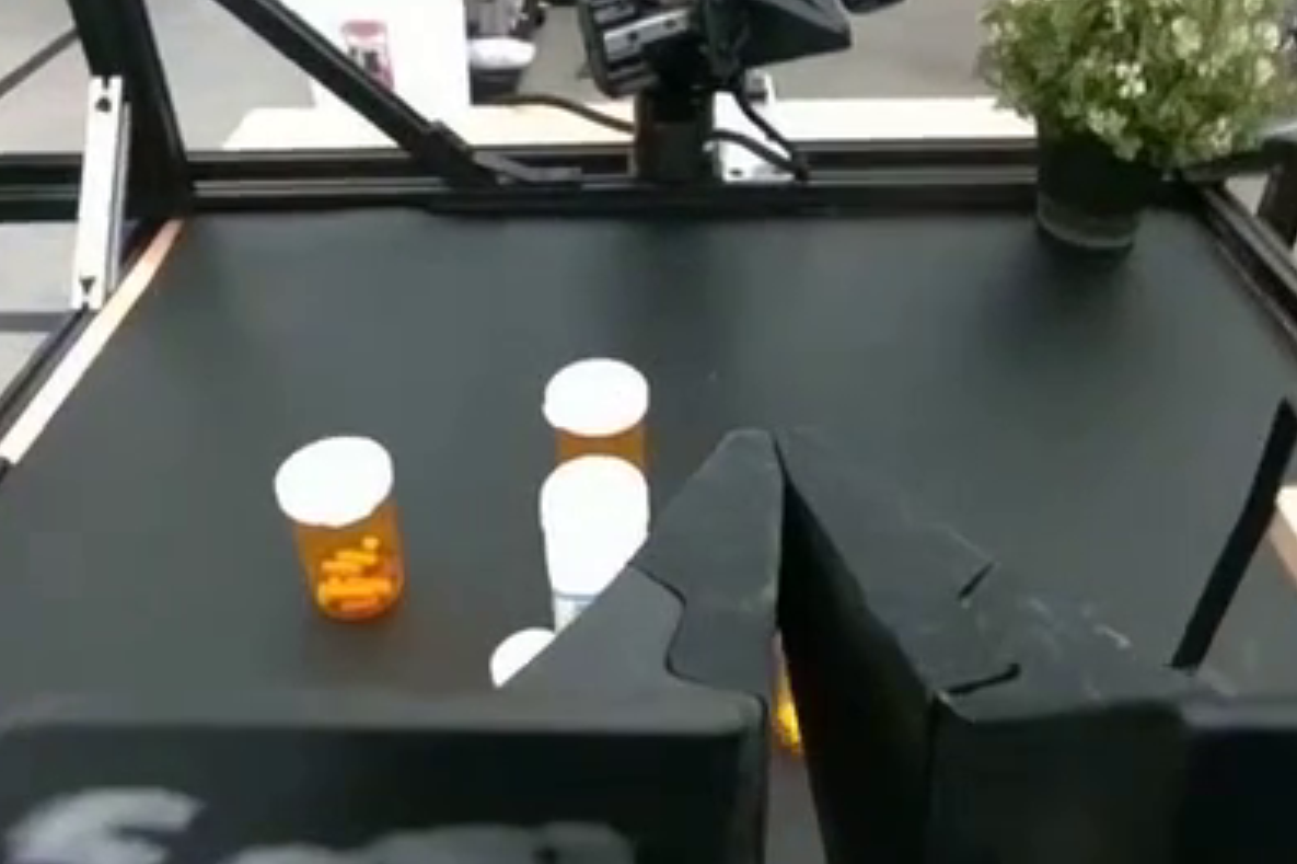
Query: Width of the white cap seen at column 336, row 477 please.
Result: roughly 46 mm
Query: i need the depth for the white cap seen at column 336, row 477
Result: roughly 430 mm
